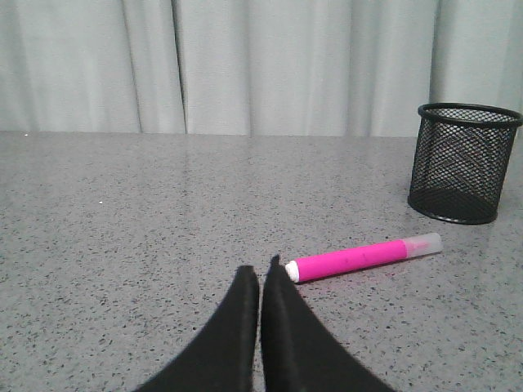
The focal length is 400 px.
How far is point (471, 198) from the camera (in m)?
0.367
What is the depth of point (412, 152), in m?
0.582
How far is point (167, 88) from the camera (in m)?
0.623
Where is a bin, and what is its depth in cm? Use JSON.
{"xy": [466, 163], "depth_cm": 35.4}
